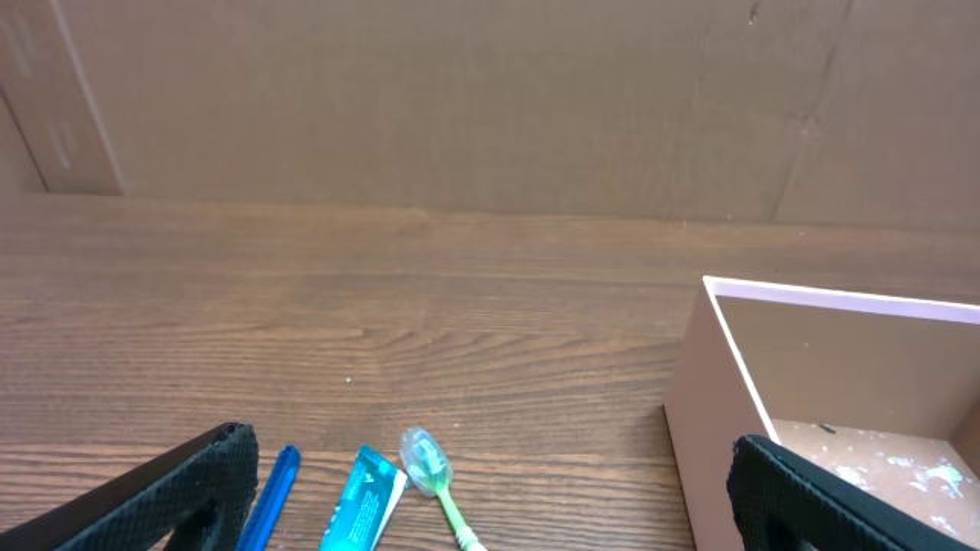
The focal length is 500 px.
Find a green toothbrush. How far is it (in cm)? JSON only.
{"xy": [423, 458], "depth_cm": 26.8}
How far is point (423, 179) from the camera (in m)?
0.589
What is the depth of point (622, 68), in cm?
52.7
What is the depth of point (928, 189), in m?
0.604
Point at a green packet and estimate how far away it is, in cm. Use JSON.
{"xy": [375, 487], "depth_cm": 25.8}
